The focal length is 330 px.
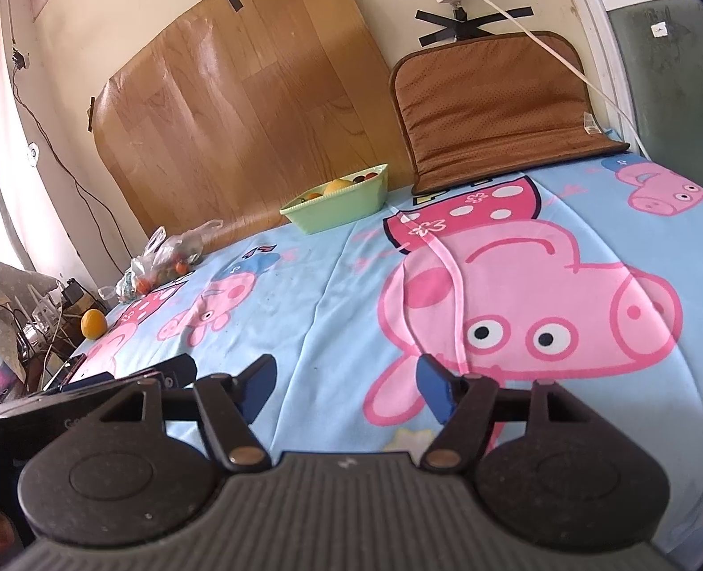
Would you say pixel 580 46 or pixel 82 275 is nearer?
pixel 580 46

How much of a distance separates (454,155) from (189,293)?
525 mm

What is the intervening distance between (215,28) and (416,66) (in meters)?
0.416

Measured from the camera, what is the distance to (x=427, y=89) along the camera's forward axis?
500 millimetres

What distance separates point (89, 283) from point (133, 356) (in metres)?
0.617

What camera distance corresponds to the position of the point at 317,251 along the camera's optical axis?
1.429 ft

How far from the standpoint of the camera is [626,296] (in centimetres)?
16.2

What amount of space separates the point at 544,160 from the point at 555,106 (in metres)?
0.201

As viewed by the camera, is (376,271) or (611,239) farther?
(376,271)

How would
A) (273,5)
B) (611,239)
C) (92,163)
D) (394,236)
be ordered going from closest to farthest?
1. (611,239)
2. (394,236)
3. (273,5)
4. (92,163)

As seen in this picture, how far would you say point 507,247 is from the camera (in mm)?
264

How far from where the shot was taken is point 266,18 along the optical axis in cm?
46.4

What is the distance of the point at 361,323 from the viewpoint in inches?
10.19

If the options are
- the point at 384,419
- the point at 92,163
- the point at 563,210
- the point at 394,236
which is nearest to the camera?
the point at 384,419

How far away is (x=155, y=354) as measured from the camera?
1.181ft

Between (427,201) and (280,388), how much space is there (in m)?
0.327

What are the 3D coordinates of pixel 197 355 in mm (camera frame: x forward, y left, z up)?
(320, 162, -74)

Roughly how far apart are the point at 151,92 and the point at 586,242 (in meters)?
0.851

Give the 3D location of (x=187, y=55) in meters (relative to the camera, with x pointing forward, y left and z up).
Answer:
(0.519, 0.350, 0.492)

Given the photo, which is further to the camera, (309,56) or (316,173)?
(316,173)

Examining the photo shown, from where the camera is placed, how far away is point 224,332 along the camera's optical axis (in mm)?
336

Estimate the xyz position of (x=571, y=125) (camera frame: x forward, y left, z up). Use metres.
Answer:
(0.459, -0.409, 0.293)

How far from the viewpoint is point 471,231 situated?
1.010 feet
